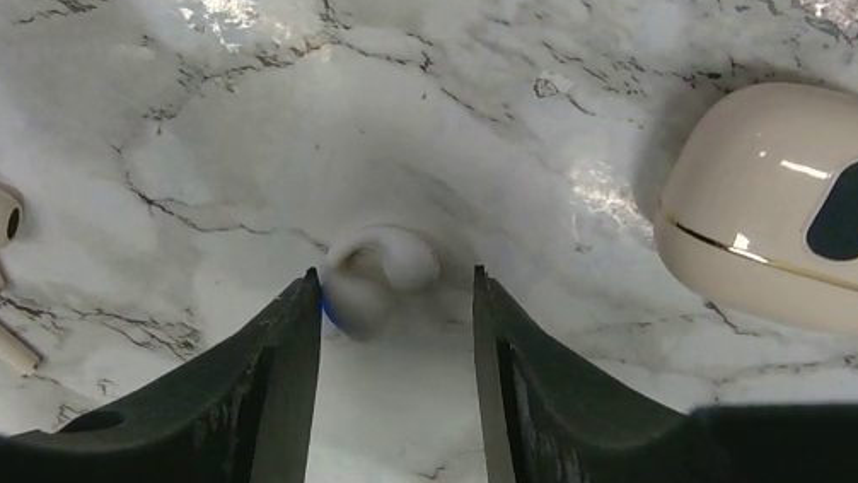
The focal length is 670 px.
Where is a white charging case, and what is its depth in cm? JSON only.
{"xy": [812, 212], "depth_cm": 11.6}
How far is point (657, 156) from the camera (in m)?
0.139
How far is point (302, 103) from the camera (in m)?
0.140
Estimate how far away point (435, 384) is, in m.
0.170
